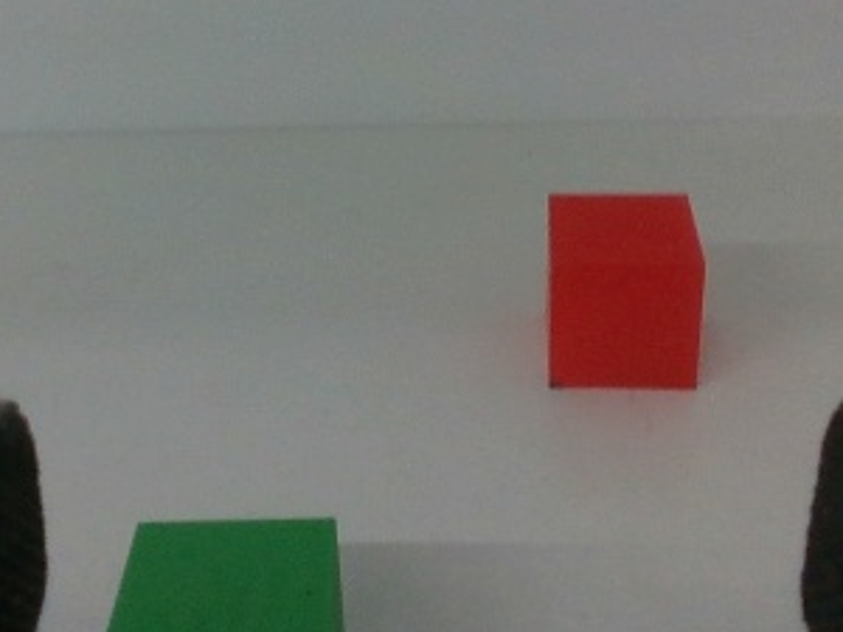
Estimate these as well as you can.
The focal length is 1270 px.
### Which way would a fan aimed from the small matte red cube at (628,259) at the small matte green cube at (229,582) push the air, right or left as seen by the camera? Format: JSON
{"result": "left"}

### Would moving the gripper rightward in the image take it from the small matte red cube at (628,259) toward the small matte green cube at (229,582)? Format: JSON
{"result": "no"}

